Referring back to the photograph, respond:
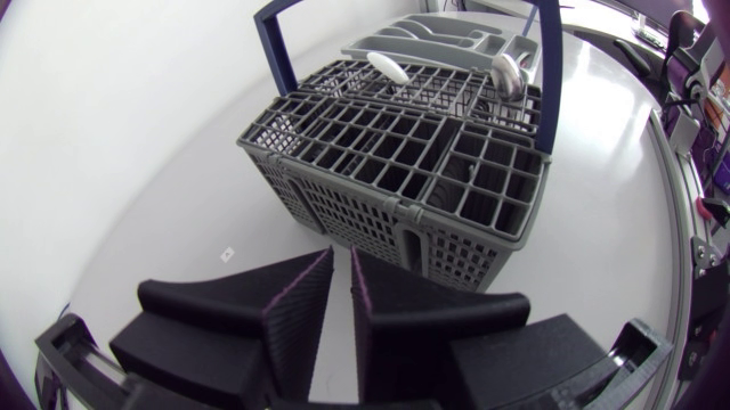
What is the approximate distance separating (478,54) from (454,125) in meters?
0.33

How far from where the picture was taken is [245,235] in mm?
290

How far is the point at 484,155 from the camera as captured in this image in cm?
12.4

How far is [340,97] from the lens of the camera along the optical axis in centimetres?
19.1

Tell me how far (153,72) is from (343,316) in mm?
593

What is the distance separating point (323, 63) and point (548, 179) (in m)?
0.55

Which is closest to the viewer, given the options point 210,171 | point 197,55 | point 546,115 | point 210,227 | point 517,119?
point 546,115

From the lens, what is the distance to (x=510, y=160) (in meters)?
0.12

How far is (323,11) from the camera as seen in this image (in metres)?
0.70

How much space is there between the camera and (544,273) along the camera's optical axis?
0.17m

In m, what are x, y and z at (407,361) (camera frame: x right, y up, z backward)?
(0.011, -0.035, -0.042)

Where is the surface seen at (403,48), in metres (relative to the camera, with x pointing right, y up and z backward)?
(0.098, 0.276, -0.461)

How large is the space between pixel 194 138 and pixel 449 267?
59.7 cm

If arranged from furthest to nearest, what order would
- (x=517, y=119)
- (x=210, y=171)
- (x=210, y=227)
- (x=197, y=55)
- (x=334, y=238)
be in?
(x=197, y=55) → (x=210, y=171) → (x=210, y=227) → (x=334, y=238) → (x=517, y=119)

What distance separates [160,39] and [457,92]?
598 millimetres

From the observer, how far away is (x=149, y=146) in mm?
447

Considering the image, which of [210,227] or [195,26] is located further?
[195,26]

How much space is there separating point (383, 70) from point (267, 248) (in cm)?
21.7

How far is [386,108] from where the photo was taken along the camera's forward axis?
0.559ft

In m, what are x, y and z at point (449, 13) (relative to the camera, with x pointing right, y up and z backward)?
(0.342, 0.619, -0.729)

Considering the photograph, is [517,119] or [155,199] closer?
[517,119]

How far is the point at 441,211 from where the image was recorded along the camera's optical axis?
11.0 centimetres

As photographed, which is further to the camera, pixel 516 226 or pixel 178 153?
pixel 178 153
